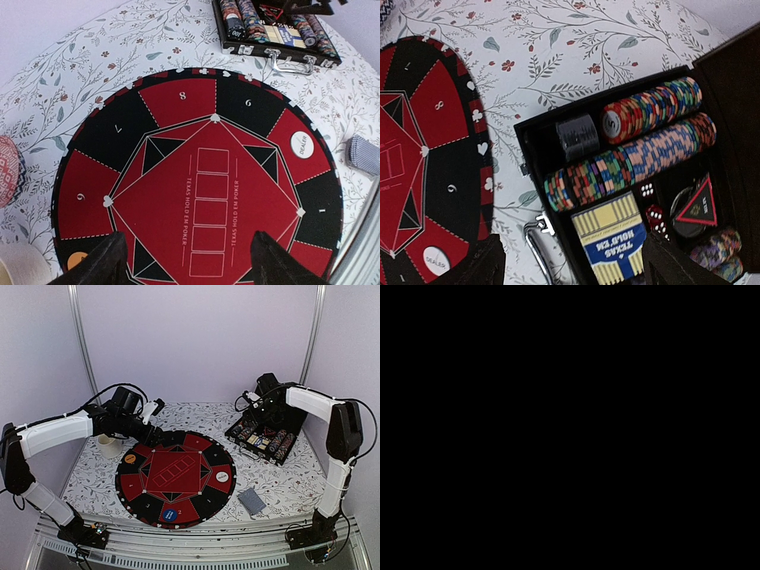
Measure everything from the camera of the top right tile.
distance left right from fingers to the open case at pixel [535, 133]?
Left: 3.6 centimeters

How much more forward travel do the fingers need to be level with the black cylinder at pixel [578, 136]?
10.2 centimeters

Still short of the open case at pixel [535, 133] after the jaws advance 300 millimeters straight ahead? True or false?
False

